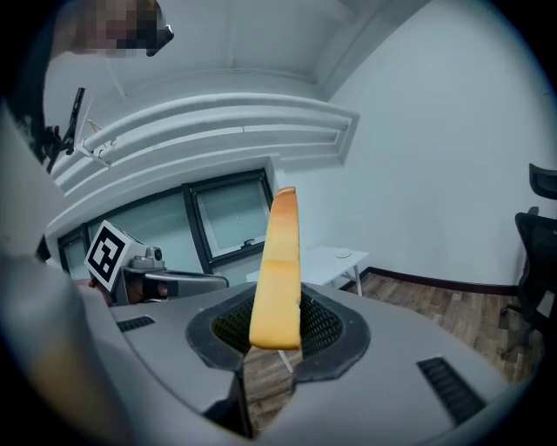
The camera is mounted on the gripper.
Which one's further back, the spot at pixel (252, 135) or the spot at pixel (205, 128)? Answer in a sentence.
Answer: Between the spot at pixel (252, 135) and the spot at pixel (205, 128), the object deeper in the scene is the spot at pixel (252, 135).
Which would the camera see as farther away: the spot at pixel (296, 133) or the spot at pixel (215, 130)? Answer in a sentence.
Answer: Of the spot at pixel (296, 133) and the spot at pixel (215, 130), the more distant from the viewpoint is the spot at pixel (296, 133).
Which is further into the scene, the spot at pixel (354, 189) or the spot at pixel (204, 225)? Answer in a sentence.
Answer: Checking the spot at pixel (354, 189) against the spot at pixel (204, 225), the farther from the camera turns out to be the spot at pixel (354, 189).
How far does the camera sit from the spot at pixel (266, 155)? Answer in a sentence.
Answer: From the viewpoint of this photo, the spot at pixel (266, 155) is 1.23 m away.
